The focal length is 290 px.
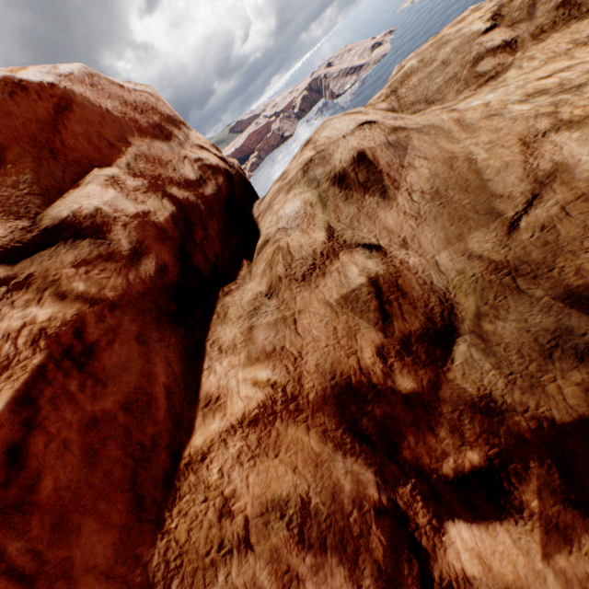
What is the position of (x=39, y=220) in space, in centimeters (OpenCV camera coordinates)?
(-270, -78, 311)

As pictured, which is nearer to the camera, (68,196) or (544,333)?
(544,333)

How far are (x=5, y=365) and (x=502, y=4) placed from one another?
9.06 meters

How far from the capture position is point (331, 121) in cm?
568

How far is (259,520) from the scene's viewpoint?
2.22 meters

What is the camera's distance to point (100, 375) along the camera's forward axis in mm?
2445

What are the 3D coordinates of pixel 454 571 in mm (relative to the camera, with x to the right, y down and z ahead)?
(1293, 2239, 2385)

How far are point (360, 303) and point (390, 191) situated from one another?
1.85 meters

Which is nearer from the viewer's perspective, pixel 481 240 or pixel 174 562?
pixel 174 562

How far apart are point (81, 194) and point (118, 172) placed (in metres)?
0.60

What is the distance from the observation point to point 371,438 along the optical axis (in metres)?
2.81

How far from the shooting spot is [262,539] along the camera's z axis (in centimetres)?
215

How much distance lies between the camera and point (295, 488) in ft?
8.09

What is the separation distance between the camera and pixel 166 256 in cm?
328

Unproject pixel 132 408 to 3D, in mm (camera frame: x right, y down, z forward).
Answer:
(-1382, 967, 2506)

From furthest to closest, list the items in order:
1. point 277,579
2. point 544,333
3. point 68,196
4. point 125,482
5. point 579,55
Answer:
point 579,55, point 68,196, point 544,333, point 125,482, point 277,579

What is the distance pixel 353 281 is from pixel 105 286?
2.55 meters

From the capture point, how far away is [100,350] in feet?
8.18

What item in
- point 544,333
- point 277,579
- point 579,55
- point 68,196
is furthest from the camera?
point 579,55

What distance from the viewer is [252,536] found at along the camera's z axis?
2.14m

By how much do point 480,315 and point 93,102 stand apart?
5449mm

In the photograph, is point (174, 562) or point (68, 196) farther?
point (68, 196)

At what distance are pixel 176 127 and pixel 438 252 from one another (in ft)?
15.2
